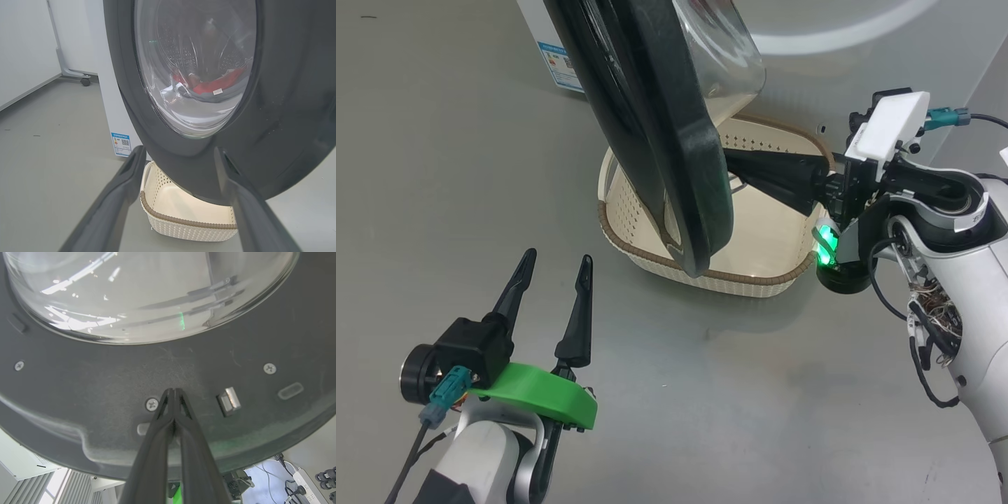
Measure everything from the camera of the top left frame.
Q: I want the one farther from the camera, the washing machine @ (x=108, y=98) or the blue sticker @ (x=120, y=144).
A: The blue sticker
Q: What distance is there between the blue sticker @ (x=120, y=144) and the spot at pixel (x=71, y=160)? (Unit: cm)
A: 21.9 centimetres
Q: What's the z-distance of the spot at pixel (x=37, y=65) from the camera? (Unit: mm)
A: 1030 millimetres
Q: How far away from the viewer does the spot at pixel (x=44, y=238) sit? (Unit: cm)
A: 45.7 centimetres
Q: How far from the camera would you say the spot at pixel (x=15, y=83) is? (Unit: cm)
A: 93.3 centimetres
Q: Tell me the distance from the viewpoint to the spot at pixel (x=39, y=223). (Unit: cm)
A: 49.0 centimetres
